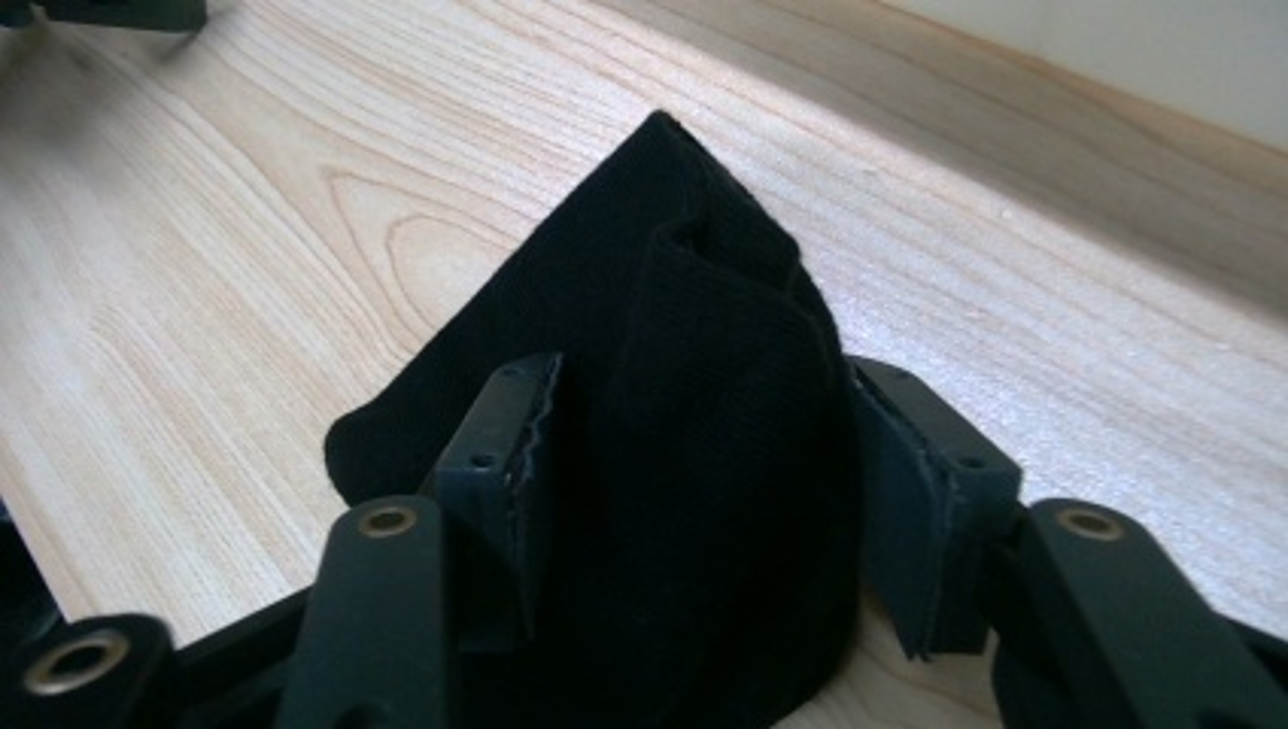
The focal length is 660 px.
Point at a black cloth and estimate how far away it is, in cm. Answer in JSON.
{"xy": [694, 618], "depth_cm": 8.8}
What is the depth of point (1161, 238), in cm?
10.4
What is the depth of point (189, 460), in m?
0.161
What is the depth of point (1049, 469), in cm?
10.2
